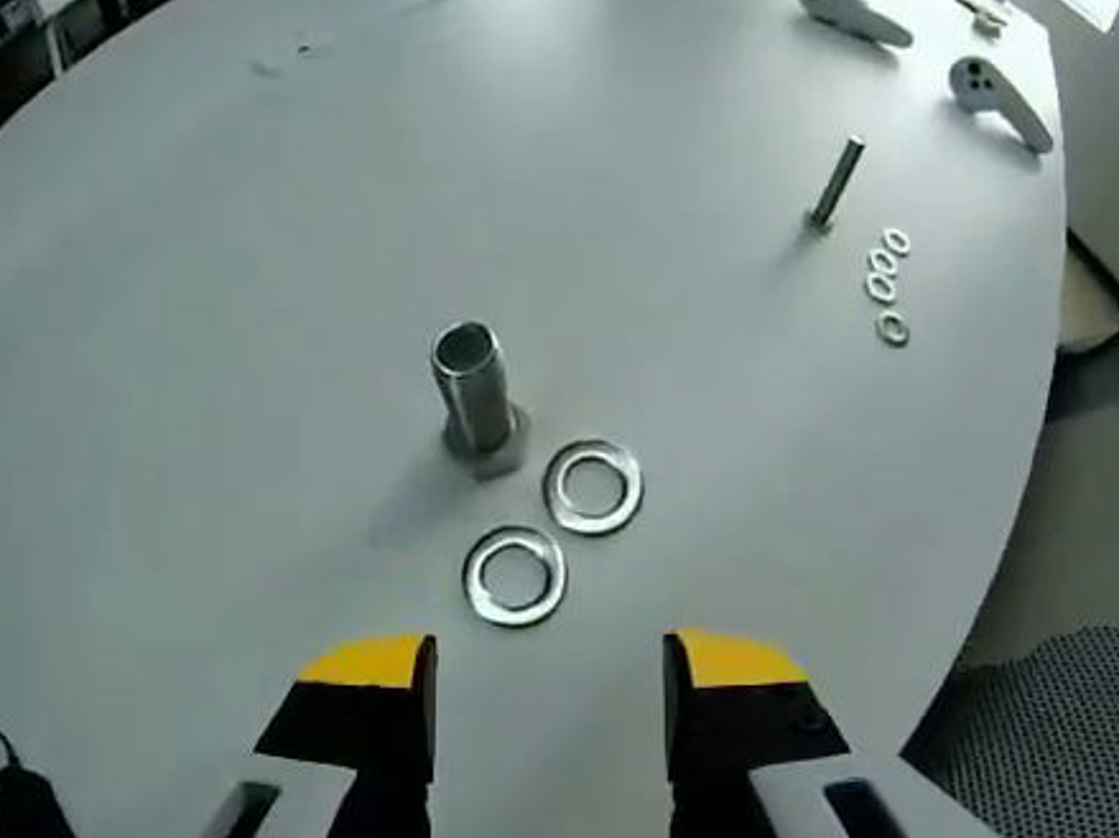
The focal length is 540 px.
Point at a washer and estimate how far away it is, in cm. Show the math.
Pixel: (607, 454)
Endpoints: (544, 489), (641, 489)
Size in pixels = 641 - 544 = 97 px
Physical size ≈ 3.5 cm
Depth = focal length · physical size / size in pixels = 540 · 3.5 / 97 = 19.5 cm
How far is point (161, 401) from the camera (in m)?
0.210
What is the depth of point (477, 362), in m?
0.143
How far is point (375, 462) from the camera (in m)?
0.198
